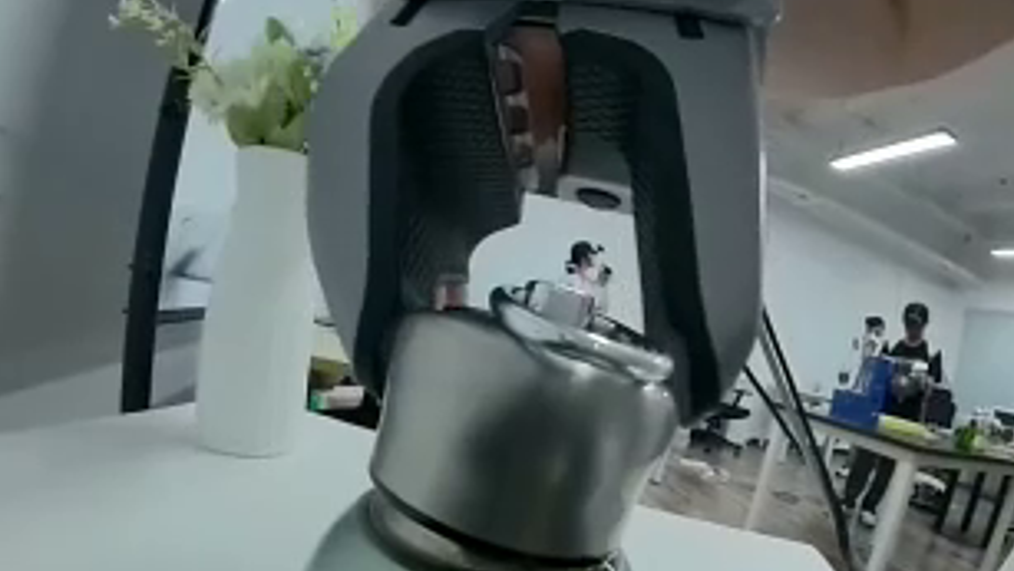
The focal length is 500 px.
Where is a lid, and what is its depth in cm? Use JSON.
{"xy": [523, 430], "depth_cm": 8.1}
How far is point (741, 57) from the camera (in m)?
0.10
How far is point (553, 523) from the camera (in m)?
0.08
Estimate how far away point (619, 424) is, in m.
0.08
